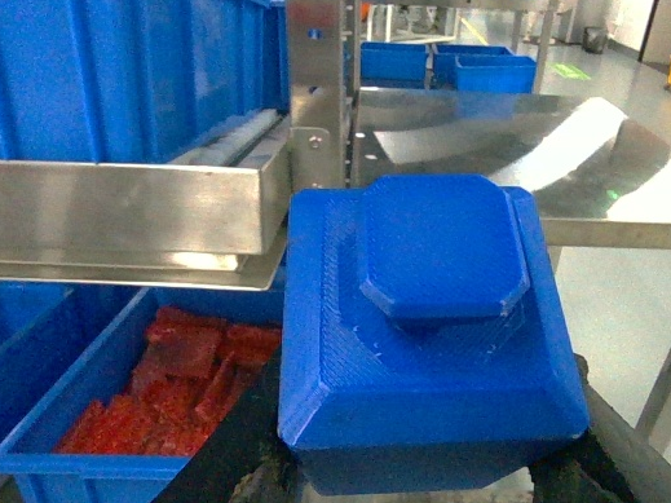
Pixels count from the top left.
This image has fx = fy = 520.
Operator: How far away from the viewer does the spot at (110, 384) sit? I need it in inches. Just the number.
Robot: 36.0
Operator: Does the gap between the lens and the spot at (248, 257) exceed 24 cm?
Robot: yes
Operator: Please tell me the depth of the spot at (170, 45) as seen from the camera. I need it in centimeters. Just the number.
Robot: 44.5
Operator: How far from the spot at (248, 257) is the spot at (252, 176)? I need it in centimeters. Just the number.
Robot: 9.0
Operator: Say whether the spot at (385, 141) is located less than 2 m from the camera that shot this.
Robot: yes
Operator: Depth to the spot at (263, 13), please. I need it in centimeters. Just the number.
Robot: 75.2
